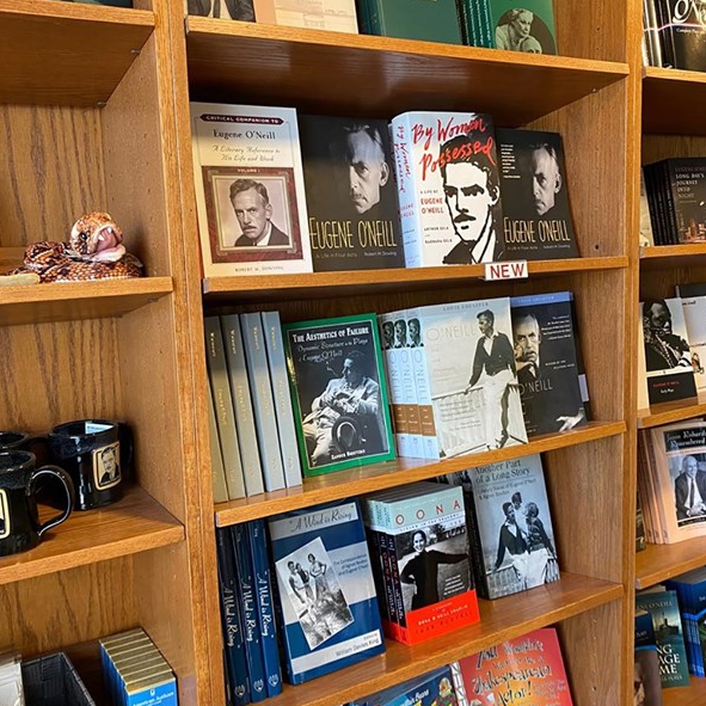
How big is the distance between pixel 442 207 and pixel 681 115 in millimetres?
834

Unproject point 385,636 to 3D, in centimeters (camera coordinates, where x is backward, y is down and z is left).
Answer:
(-132, 52, -6)

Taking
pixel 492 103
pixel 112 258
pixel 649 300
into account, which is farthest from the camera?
pixel 649 300

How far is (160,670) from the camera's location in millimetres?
1105

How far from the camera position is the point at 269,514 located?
3.39ft

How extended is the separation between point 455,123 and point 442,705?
3.53 feet

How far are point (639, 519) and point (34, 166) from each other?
1.46 m

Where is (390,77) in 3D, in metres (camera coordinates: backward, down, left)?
(-1.19, -0.46, -0.06)

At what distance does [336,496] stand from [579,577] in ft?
2.29

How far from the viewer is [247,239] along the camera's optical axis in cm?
110

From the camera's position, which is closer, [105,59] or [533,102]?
[105,59]

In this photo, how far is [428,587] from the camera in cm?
130

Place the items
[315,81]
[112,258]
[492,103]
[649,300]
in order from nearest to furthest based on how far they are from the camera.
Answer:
1. [112,258]
2. [315,81]
3. [492,103]
4. [649,300]

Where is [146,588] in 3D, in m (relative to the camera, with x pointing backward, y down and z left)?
(-1.20, 0.39, 0.35)

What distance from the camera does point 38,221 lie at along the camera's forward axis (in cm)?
119

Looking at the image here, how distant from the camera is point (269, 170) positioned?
3.68 ft

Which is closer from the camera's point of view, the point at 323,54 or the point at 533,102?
the point at 323,54

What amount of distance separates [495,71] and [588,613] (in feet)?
3.59

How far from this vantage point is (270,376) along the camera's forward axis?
1126mm

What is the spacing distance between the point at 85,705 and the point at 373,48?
108 centimetres

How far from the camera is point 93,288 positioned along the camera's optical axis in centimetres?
89

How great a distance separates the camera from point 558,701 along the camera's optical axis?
150 centimetres

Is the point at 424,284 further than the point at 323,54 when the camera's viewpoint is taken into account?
Yes
